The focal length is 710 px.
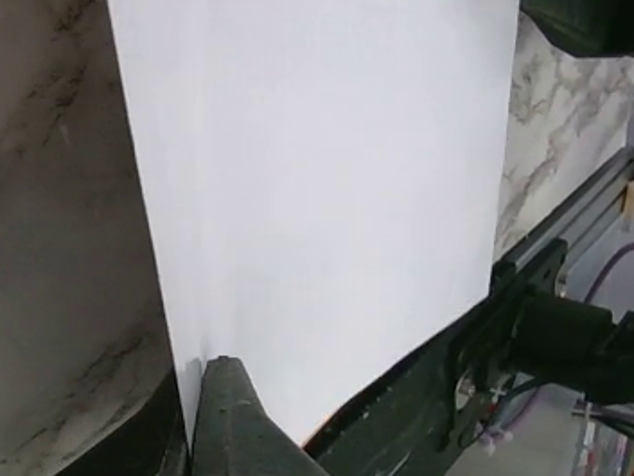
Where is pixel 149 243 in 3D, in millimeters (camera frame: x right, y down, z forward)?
(-52, 2, 217)

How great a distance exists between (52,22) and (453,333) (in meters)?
0.342

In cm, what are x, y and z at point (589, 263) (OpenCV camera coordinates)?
(26.2, 2.5, 71.1)

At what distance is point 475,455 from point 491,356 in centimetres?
10.4

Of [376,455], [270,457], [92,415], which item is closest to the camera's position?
[270,457]

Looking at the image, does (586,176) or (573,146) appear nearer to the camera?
(573,146)

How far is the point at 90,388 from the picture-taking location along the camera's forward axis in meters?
0.210

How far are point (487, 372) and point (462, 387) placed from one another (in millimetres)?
36

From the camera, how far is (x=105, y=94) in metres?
0.190

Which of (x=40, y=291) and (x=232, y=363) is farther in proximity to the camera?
(x=40, y=291)

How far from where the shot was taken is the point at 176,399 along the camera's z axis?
111mm

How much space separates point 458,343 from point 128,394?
28.2 cm

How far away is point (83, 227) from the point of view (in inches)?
7.64

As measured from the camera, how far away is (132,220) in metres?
0.209

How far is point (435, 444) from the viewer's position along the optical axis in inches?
18.90

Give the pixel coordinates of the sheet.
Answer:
(325,115)

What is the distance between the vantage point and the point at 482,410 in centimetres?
53.7

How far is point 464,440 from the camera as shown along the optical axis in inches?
20.66
